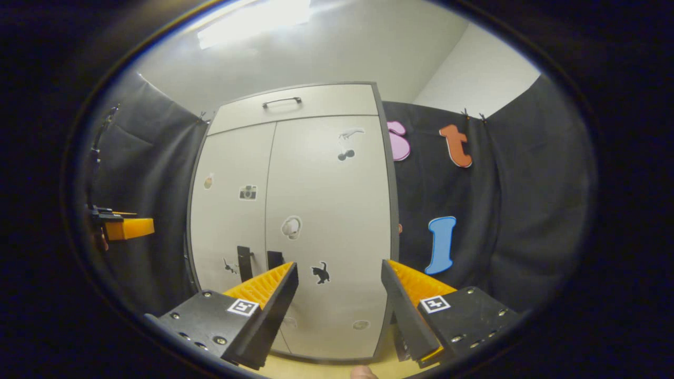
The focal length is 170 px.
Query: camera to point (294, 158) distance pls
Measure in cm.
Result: Maybe 38.4 cm.
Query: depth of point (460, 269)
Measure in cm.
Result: 60.6 cm, roughly.
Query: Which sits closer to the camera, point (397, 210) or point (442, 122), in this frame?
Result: Closer: point (397, 210)
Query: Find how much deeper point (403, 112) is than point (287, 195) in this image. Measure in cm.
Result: Something like 43.6 cm.
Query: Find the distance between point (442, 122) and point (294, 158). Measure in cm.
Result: Best guess: 86.8 cm.
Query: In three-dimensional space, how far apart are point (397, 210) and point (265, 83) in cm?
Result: About 211.8 cm apart.
